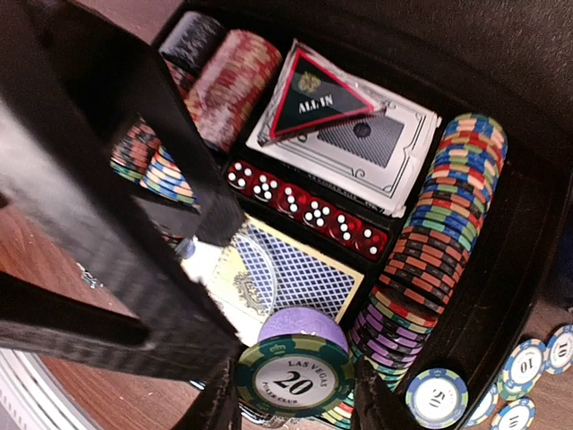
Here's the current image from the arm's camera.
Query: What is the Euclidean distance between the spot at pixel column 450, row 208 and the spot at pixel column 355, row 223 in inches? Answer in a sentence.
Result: The segment joining the spot at pixel column 450, row 208 and the spot at pixel column 355, row 223 has a length of 2.0in.
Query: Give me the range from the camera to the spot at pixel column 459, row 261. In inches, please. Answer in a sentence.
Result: The spot at pixel column 459, row 261 lies at roughly 5.1in from the camera.
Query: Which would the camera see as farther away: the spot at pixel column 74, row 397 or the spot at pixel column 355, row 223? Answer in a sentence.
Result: Of the spot at pixel column 74, row 397 and the spot at pixel column 355, row 223, the more remote from the camera is the spot at pixel column 74, row 397.
